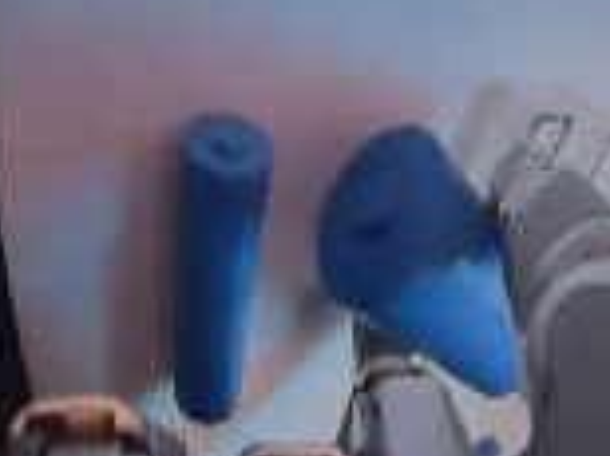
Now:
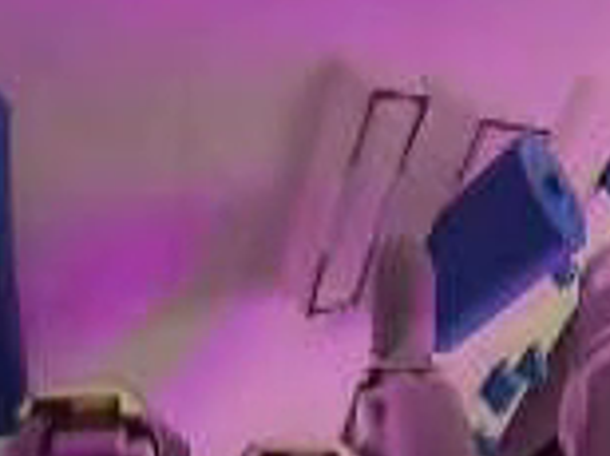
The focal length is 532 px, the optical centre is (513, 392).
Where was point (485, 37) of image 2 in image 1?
[606, 52]
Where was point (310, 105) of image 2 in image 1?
[471, 119]
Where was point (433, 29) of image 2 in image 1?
[570, 49]
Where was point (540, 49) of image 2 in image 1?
out of view
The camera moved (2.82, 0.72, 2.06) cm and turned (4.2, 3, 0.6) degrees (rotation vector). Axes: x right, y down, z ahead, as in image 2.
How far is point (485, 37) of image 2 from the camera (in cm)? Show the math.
Match in image 1: (606, 52)
Lens distortion: too large to triangulate
Depth ≈ 14.0 cm
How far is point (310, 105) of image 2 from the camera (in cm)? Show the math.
Match in image 1: (471, 119)
Lens distortion: too large to triangulate
Depth ≈ 11.0 cm
